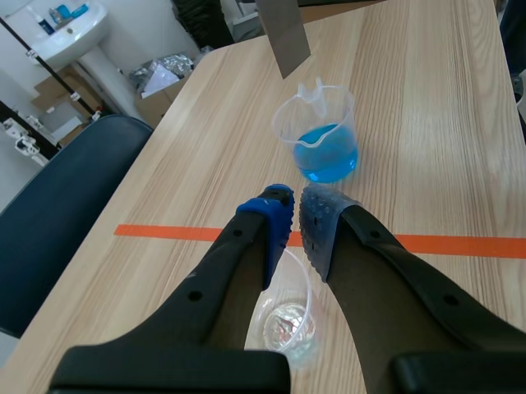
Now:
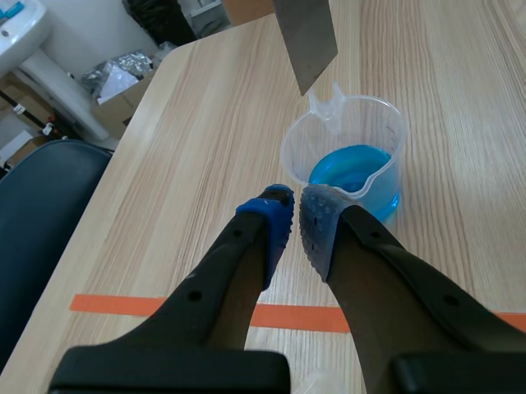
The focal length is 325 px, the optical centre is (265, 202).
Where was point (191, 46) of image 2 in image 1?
[224, 50]
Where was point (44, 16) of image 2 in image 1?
[105, 18]
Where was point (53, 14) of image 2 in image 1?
[112, 17]
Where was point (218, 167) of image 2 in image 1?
[234, 140]
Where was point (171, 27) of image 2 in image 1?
[213, 33]
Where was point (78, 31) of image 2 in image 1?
[131, 32]
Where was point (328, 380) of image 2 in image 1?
[286, 273]
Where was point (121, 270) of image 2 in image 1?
[153, 209]
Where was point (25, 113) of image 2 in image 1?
[80, 100]
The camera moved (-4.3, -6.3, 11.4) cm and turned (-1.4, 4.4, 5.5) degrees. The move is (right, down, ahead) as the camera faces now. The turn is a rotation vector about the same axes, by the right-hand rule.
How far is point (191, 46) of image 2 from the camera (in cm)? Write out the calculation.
Same point in image 1: (224, 50)
Lens distortion: small
With the camera's turn undone = (224, 50) rotated by (1.4, -4.4, -5.5) degrees = (182, 44)
Parallax in x = 182 - 191 = -9 px, too small to triangulate
Estimated depth ≈ 65.5 cm
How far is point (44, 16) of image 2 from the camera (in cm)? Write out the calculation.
Same point in image 1: (105, 18)
Lens distortion: small
With the camera's turn undone = (105, 18) rotated by (1.4, -4.4, -5.5) degrees = (51, 17)
Parallax in x = 51 - 44 = 7 px, too small to triangulate
Estimated depth ≈ 169.3 cm
